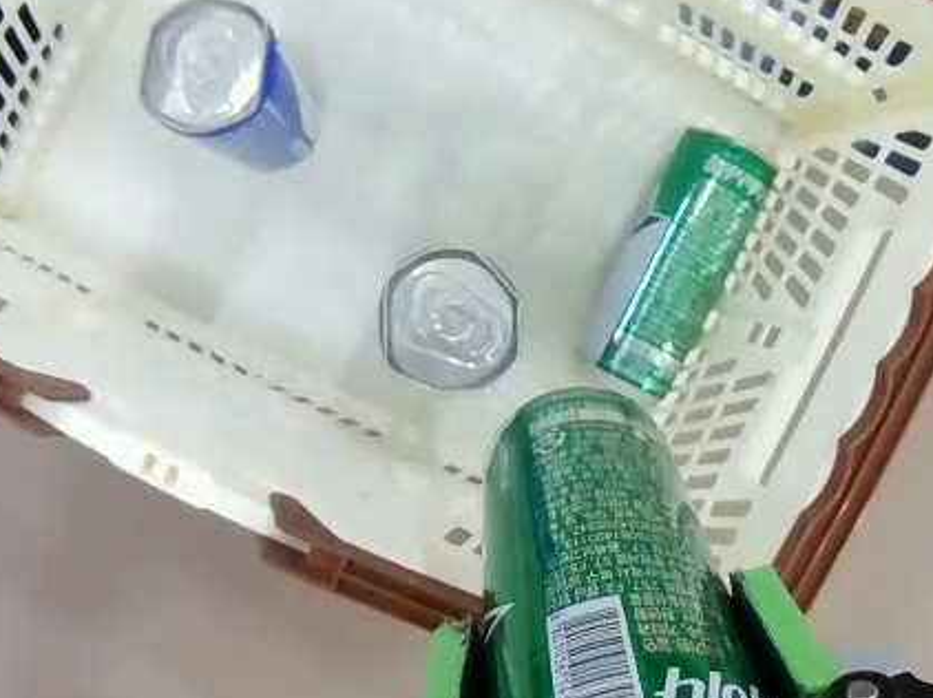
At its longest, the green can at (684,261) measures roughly 13.1 centimetres.
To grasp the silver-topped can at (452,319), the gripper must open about 5.1 centimetres.
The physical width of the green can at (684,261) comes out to 5.3 centimetres.
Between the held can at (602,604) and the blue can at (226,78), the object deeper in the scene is the blue can.
